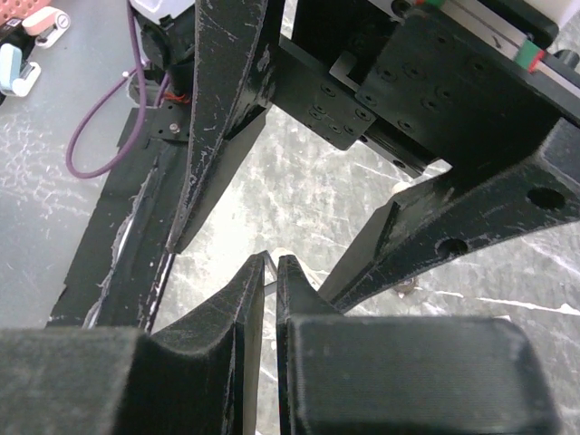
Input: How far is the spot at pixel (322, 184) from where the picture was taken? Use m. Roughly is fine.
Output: That's 0.48 m.
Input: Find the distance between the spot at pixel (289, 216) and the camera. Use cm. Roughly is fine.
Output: Roughly 46 cm from the viewpoint.
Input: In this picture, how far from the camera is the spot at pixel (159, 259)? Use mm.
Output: 454 mm or so.
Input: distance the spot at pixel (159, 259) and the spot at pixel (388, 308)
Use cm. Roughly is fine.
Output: Around 26 cm, point to point.
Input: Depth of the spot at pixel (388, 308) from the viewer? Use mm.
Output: It's roughly 409 mm from the lens.
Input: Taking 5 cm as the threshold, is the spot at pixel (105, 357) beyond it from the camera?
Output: No.
